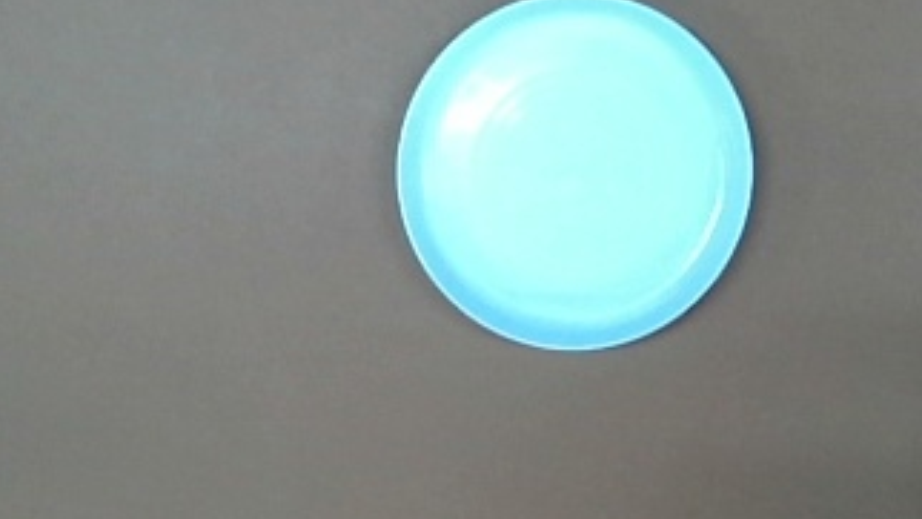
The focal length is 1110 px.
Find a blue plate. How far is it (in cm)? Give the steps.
Pixel: (576, 139)
Opposite edges: (399, 170), (751, 170)
Apparent size = 751 - 399 = 352 px
Real size ≈ 18.5 cm
Depth = focal length * real size / apparent size = 1110 * 18.5 / 352 = 58.3 cm
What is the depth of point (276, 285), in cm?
61.8
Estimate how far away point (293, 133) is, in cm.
60.7
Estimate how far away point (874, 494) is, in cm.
60.3
